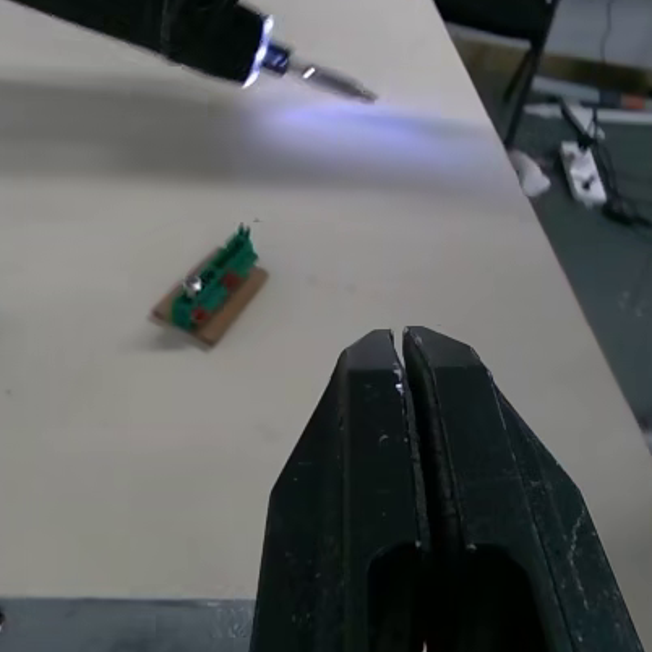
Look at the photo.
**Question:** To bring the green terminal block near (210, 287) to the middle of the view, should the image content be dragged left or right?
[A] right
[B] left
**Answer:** A

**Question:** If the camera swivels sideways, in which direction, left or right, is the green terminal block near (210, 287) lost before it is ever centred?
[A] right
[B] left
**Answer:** A

